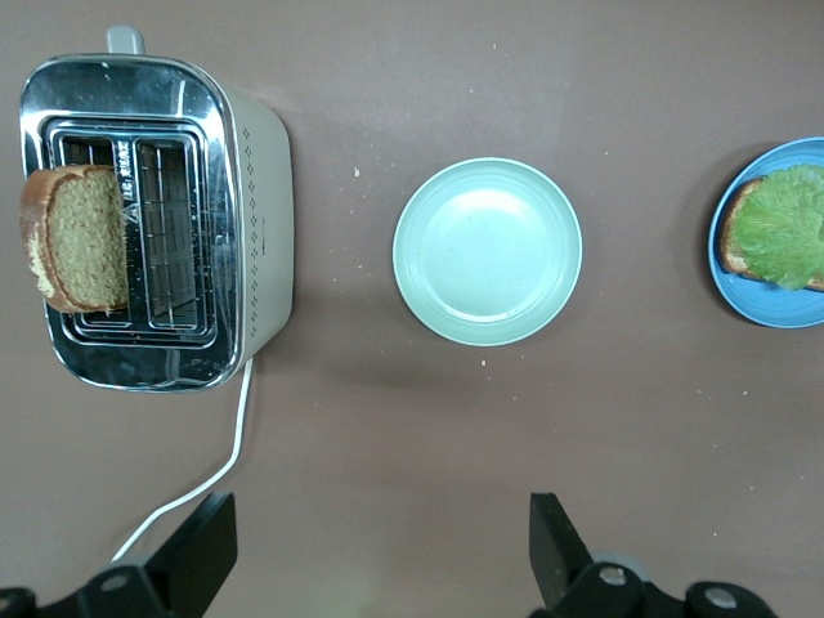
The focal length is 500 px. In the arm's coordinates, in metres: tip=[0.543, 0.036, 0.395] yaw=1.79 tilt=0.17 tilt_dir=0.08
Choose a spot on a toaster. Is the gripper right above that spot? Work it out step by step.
Toaster: pixel (196, 151)
Where the gripper would land: (415, 279)
Error right in the picture: about -0.149 m
Error up in the picture: about 0.126 m
Picture right, in the arm's axes = (cos(yaw), sin(yaw)) = (cos(1.79), sin(1.79)) = (-0.217, 0.976)
Picture up, in the arm's axes = (-sin(yaw), cos(yaw)) = (-0.976, -0.217)
Move = error right * picture right + error up * picture up = -0.149 * (-0.217, 0.976) + 0.126 * (-0.976, -0.217) = (-0.091, -0.173) m
Goal = tip + move = (0.543, 0.036) + (-0.091, -0.173) = (0.452, -0.137) m
Length of the move = sqrt((-0.091)^2 + (-0.173)^2) = 0.195 m
Lined up (within 0.02 m)? 0.195 >= 0.02, so no
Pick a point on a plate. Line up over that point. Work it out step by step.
Plate: pixel (487, 250)
Where the gripper would land: (415, 279)
Error right in the picture: about 0.078 m
Error up in the picture: about 0.030 m
Picture right, in the arm's axes = (cos(yaw), sin(yaw)) = (cos(1.79), sin(1.79)) = (-0.217, 0.976)
Picture up, in the arm's axes = (-sin(yaw), cos(yaw)) = (-0.976, -0.217)
Move = error right * picture right + error up * picture up = 0.078 * (-0.217, 0.976) + 0.030 * (-0.976, -0.217) = (-0.046, 0.070) m
Goal = tip + move = (0.543, 0.036) + (-0.046, 0.070) = (0.497, 0.106) m
Length of the move = sqrt((-0.046)^2 + 0.070^2) = 0.084 m
Already lined up (within 0.02 m)? 0.084 >= 0.02, so no
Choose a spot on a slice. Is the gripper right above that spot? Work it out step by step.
Slice: pixel (70, 205)
Where the gripper would land: (415, 279)
Error right in the picture: about -0.230 m
Error up in the picture: about 0.092 m
Picture right, in the arm's axes = (cos(yaw), sin(yaw)) = (cos(1.79), sin(1.79)) = (-0.217, 0.976)
Picture up, in the arm's axes = (-sin(yaw), cos(yaw)) = (-0.976, -0.217)
Move = error right * picture right + error up * picture up = -0.230 * (-0.217, 0.976) + 0.092 * (-0.976, -0.217) = (-0.040, -0.244) m
Goal = tip + move = (0.543, 0.036) + (-0.040, -0.244) = (0.503, -0.208) m
Length of the move = sqrt((-0.040)^2 + (-0.244)^2) = 0.247 m
Lined up (within 0.02 m)? 0.247 >= 0.02, so no
